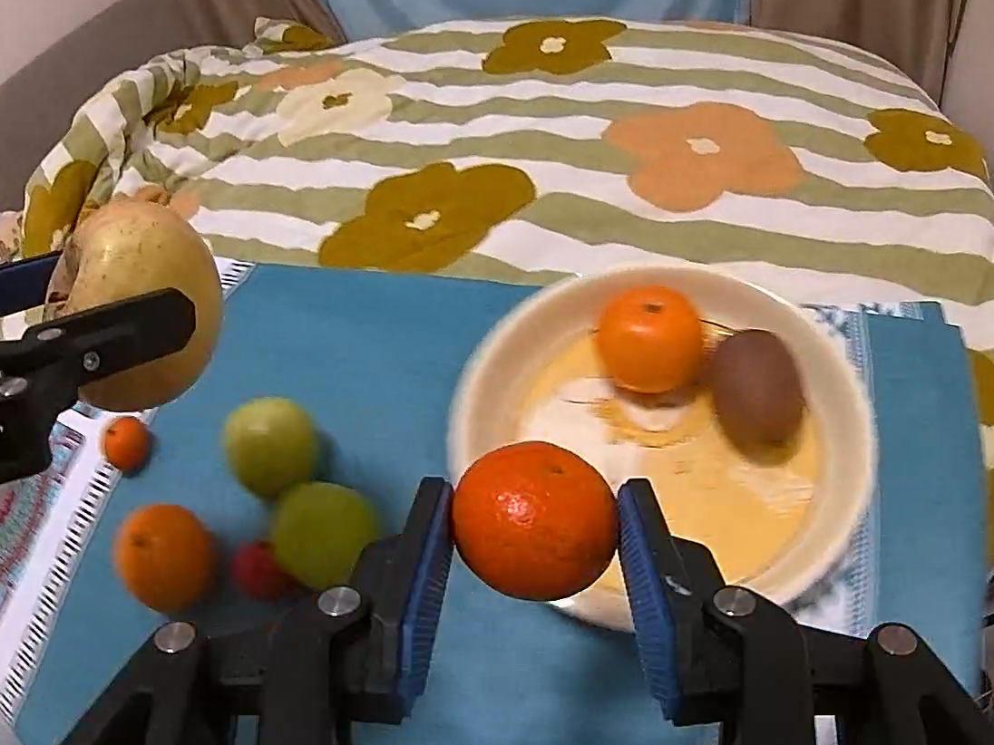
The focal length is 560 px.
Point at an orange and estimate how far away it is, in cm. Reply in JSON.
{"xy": [531, 515], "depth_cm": 10.7}
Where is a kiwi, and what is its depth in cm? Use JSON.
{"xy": [754, 380], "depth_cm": 24.8}
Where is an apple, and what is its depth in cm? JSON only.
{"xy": [269, 438], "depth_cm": 25.9}
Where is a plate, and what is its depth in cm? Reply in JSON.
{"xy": [537, 335], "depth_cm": 30.3}
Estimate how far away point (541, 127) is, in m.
0.816
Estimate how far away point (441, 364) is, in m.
0.332
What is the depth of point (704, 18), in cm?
124.6
